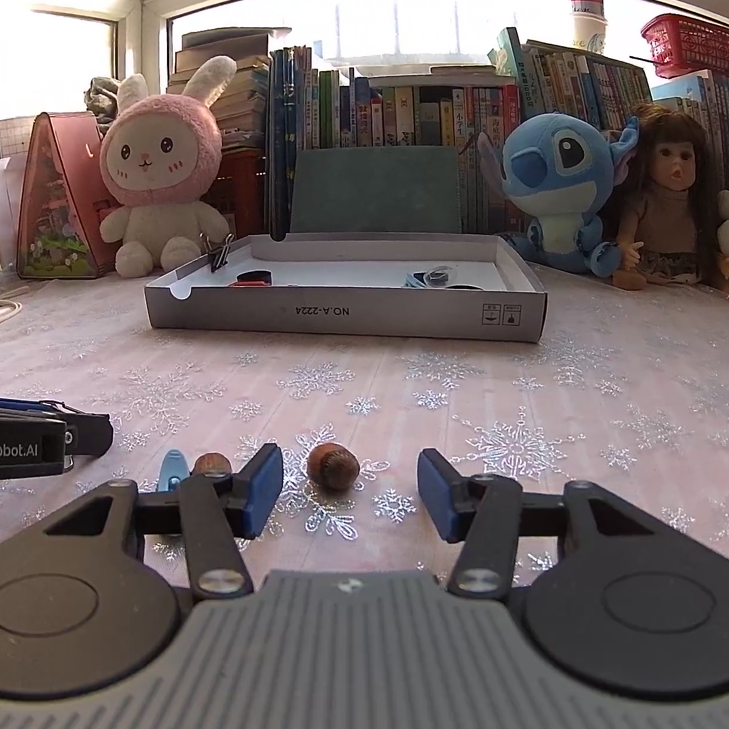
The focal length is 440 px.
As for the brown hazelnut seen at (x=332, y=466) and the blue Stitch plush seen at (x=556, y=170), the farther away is the blue Stitch plush.
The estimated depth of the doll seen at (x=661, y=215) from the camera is 412 mm.
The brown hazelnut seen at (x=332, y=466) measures 21 mm across.
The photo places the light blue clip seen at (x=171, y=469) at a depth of 160 mm.
